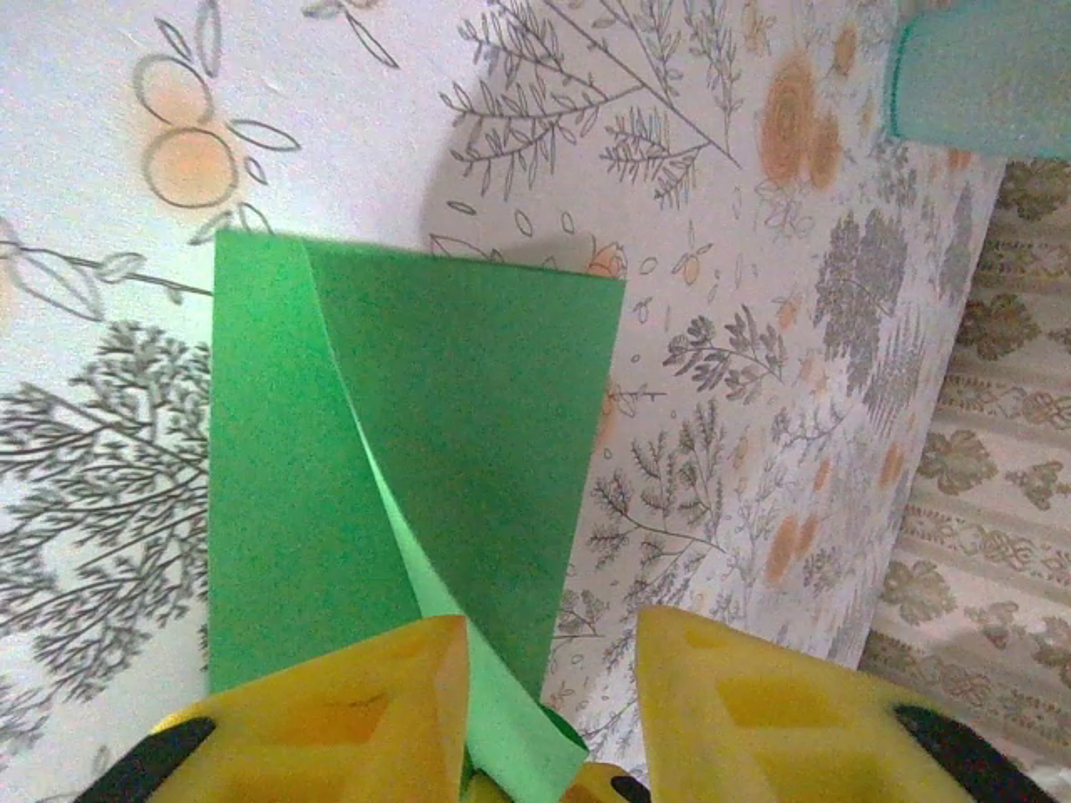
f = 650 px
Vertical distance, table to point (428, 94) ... 0 millimetres
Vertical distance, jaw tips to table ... 56 millimetres
